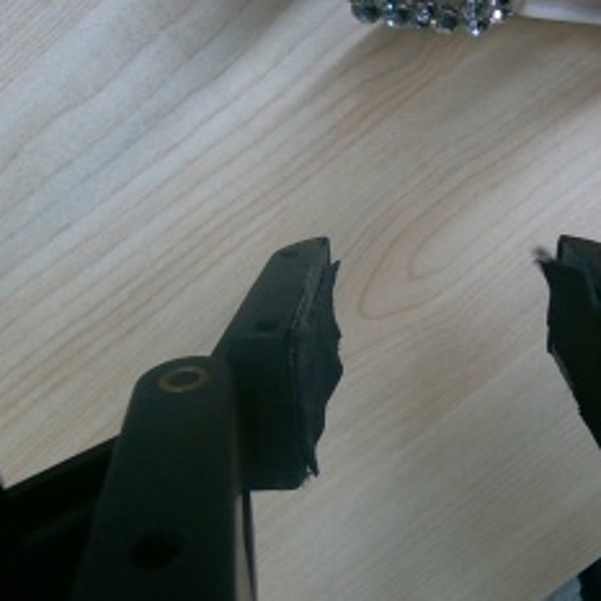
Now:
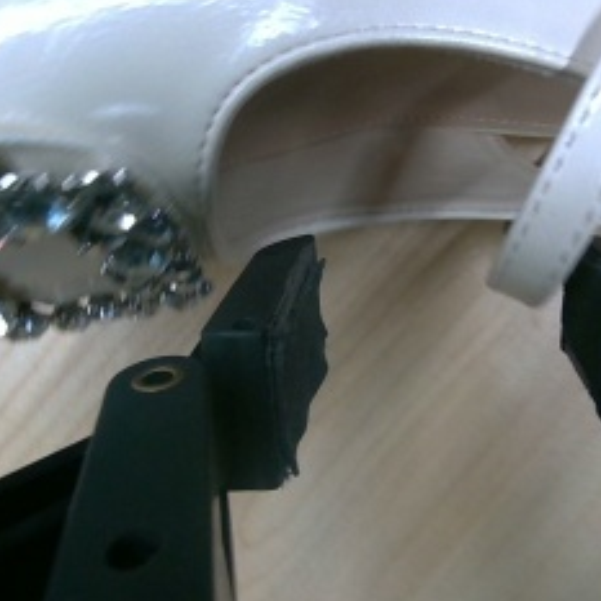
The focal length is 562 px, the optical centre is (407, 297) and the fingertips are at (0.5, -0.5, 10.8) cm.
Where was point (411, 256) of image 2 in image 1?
[594, 73]
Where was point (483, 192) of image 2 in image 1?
out of view
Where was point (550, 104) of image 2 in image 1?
out of view
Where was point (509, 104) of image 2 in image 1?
out of view
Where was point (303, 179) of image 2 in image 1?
out of view
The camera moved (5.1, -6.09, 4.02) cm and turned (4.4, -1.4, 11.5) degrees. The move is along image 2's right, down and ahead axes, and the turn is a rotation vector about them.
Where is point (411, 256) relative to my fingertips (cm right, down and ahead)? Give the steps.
Same point in image 1: (594, 73)
Lens distortion: small
Without the rotation = (594, 73) rotated by (-4.4, 1.4, -11.5) degrees = (560, 87)
Disparity in y = 87 - 256 = -169 px
Pixels from centre = 87 - 297 = -210 px
Depth = (focal length * move down - pixels from centre * move ahead) / disparity = (562 * (-6.09) - (-210) * 4.02) / (-169) = (-3422.58 - (-844.2)) / (-169) = -2578.38 / (-169) = 15.3 cm
Right of the camera = (x - centre x) * depth / focal length = (411 - 407) * 15.3 / 562 = 0.1 cm
Down from the camera = (y - centre y) * depth / focal length = (256 - 297) * 15.3 / 562 = -1.1 cm
From the fingertips = (right, down, depth) - fingertips = (0.1, -1.1, 15.3) - (0.5, -0.5, 10.8) = (-0.4, -0.6, 4.5) cm
If I closed now, would that point be between the fingertips? no
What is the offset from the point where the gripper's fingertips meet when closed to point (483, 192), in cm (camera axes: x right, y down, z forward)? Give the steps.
Same point in image 1: out of view, so can't triangulate
Depth by eye ≈ 13.6 cm
Right of the camera = (x - centre x) * depth / focal length = (483 - 407) * 13.6 / 562 = 1.8 cm
Down from the camera = (y - centre y) * depth / focal length = (192 - 297) * 13.6 / 562 = -2.5 cm
From the fingertips = (right, down, depth) - fingertips = (1.8, -2.5, 13.6) - (0.5, -0.5, 10.8) = (1.3, -2.0, 2.8) cm
If I closed now, would that point be between the fingertips? no
